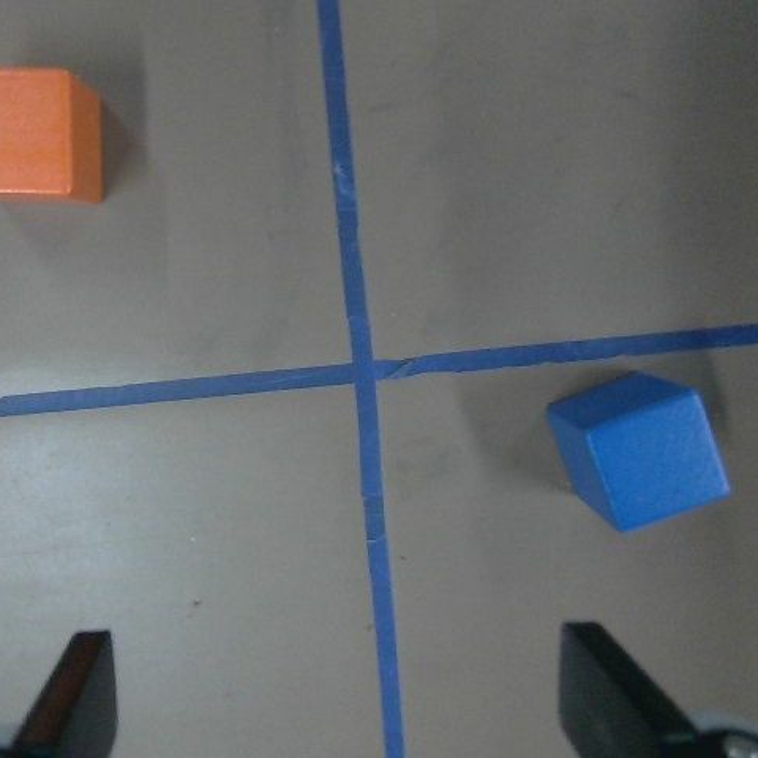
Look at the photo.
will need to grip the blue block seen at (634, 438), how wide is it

6.3 cm

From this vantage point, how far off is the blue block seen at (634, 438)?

30.3 cm

